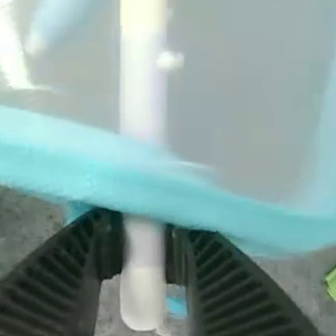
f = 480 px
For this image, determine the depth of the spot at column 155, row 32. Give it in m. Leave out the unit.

0.128

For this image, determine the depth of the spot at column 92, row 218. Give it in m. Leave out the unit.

0.123

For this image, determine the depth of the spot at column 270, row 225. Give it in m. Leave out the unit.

0.134

